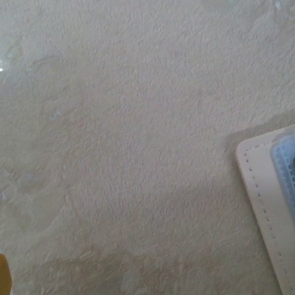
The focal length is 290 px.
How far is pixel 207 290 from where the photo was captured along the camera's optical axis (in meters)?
0.102

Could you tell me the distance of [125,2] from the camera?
12.2cm

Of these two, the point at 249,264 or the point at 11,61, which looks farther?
the point at 11,61

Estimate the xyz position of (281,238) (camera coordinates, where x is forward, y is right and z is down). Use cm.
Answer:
(10.0, 4.6, 3.2)

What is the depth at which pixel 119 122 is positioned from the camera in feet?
0.379

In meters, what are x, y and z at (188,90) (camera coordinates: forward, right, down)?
(0.112, 0.015, -0.022)

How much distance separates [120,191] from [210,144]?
38 millimetres

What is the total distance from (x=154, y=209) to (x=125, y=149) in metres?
0.025

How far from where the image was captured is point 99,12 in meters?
0.123

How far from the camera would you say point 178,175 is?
109 mm

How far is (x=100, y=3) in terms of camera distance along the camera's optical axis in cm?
12.4

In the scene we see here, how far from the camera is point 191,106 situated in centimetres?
11.1

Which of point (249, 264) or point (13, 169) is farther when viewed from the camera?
point (13, 169)

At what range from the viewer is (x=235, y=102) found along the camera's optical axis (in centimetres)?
10.9

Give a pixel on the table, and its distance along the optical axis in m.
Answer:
(99, 127), 0.117 m

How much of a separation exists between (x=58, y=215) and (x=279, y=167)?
85 millimetres

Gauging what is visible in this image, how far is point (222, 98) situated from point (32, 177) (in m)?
0.081
